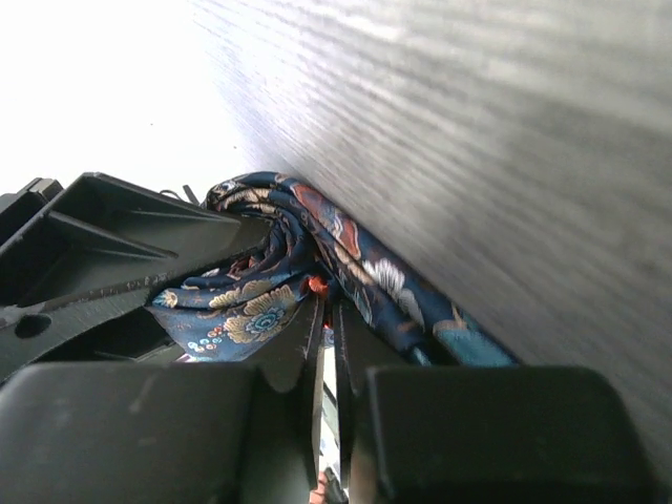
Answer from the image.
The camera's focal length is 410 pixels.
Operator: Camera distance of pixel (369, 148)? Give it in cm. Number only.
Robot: 9.2
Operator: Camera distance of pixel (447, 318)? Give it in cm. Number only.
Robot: 9.0
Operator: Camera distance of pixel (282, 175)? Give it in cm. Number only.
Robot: 14.8
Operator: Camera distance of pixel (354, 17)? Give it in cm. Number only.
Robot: 7.4
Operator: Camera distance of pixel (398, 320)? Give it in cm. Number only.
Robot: 9.8
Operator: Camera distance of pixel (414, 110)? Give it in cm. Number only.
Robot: 7.2
